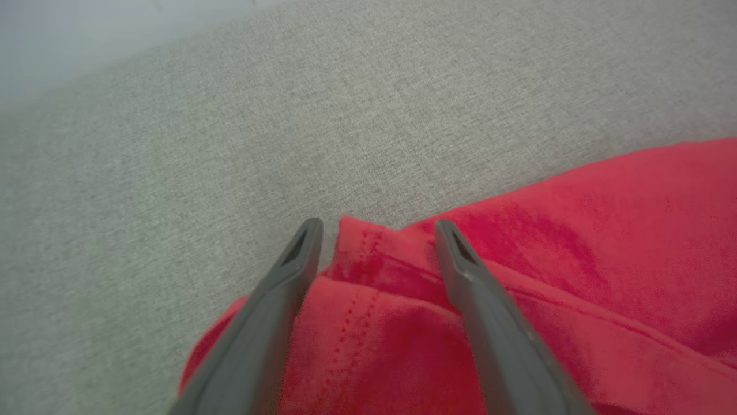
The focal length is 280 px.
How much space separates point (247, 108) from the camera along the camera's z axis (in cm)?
12.5

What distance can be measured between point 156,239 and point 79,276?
0.029 m

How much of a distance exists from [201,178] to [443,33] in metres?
0.140

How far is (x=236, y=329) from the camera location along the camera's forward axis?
63mm

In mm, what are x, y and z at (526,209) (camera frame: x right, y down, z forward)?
(63, 1, 110)

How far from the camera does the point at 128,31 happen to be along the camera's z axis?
141 millimetres

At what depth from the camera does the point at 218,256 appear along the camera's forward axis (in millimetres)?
102

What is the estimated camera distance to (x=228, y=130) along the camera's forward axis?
12.0cm

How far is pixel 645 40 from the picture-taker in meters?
0.163

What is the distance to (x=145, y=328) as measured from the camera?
3.59 inches

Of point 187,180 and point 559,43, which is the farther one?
point 559,43

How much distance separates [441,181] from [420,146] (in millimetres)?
19

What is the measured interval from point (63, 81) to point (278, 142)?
113 mm

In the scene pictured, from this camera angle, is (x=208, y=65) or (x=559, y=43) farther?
(x=559, y=43)

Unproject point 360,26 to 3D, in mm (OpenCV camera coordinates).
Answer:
(-4, -96, 149)

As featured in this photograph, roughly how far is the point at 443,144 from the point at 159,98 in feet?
0.422

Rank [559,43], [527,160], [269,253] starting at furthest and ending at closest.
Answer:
[559,43], [527,160], [269,253]

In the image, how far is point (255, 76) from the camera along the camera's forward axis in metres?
0.132

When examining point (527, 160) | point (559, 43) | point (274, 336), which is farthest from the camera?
point (559, 43)

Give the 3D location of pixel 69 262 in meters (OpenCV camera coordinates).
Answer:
(-0.109, 0.020, 0.096)

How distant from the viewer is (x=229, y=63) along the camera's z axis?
0.441 feet

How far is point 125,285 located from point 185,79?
0.094m
